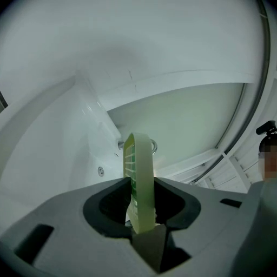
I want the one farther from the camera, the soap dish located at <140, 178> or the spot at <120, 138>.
spot at <120, 138>
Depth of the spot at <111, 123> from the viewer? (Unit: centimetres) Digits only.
49
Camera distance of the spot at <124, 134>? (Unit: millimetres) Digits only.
772
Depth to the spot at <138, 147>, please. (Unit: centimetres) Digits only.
10
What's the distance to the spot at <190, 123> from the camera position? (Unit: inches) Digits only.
33
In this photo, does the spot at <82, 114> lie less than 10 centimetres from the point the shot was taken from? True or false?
false
